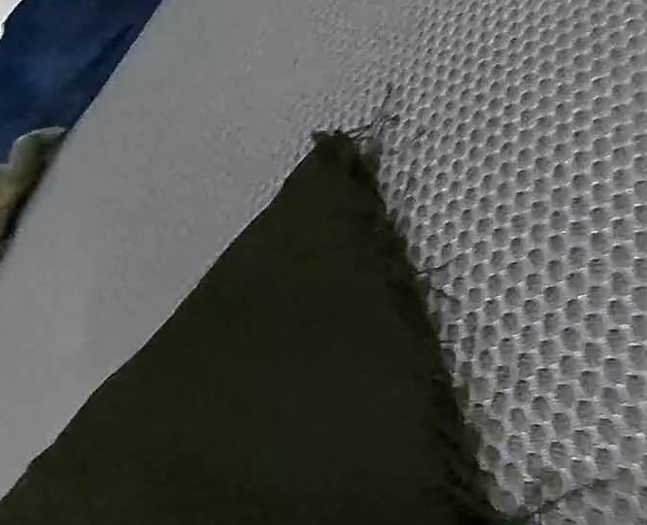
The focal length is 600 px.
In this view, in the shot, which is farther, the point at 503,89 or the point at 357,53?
the point at 357,53

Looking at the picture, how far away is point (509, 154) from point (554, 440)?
0.08 meters

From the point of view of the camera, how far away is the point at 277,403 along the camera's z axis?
172 mm

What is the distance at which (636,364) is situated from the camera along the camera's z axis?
10.9 cm

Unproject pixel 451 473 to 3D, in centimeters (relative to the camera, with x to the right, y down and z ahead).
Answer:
(2.9, 4.7, 12.7)

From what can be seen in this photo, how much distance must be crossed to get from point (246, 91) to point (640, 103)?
20.1cm

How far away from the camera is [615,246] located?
12.3 cm

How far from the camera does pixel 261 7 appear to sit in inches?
12.60

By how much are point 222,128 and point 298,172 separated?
10.2 cm

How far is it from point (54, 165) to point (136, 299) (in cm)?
36.4

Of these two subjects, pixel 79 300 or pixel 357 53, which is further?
pixel 79 300

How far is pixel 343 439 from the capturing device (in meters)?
0.15

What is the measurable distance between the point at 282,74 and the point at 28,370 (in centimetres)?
32.6

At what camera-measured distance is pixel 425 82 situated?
0.19m

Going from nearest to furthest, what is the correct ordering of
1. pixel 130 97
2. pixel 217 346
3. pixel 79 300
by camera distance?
1. pixel 217 346
2. pixel 79 300
3. pixel 130 97

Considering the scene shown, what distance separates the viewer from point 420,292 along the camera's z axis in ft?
0.52

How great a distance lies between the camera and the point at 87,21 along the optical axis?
0.49 m

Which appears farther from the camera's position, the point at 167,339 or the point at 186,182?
the point at 186,182

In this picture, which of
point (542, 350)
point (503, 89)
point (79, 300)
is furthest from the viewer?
point (79, 300)

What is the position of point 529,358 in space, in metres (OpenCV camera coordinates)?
(0.047, 0.021, 0.129)

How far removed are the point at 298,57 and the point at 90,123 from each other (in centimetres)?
33.0

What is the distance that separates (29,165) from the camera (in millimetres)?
591

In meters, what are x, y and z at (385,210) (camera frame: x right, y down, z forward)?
(0.018, -0.016, 0.181)
